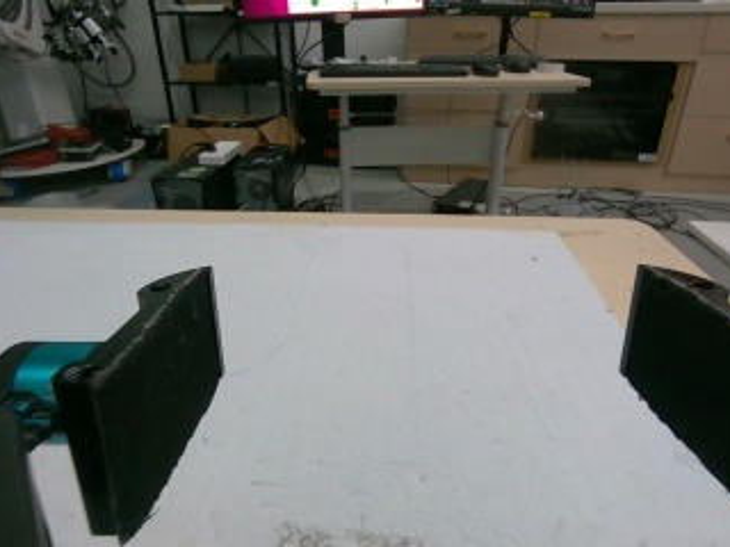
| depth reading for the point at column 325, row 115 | 2.86 meters |
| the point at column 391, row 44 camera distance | 3.03 meters |
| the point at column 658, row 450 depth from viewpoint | 0.21 meters |
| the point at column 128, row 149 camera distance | 2.88 meters |
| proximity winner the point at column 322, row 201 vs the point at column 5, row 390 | The point at column 5, row 390 |
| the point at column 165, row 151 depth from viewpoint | 3.16 meters |
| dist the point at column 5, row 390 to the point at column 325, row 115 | 2.95 meters |
